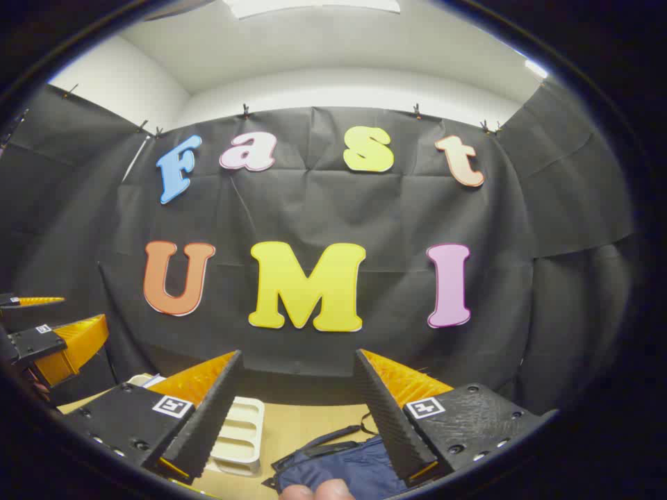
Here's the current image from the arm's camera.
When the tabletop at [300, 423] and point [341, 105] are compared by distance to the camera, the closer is the tabletop at [300, 423].
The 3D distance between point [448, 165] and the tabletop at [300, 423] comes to 1196 mm.
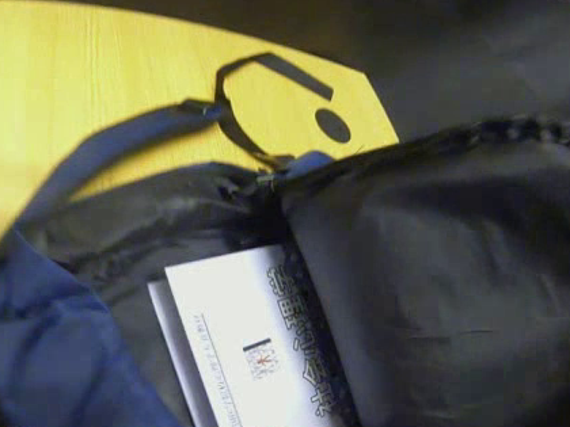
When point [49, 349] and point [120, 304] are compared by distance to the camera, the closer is point [49, 349].
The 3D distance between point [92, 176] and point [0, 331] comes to 141 mm.
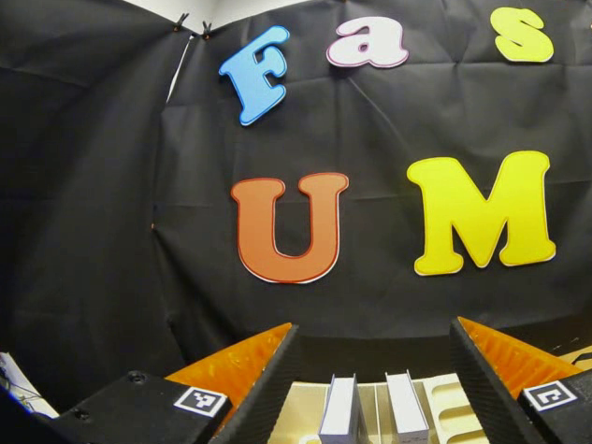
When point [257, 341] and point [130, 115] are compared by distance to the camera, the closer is point [257, 341].
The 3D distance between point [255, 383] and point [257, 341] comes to 39 mm.
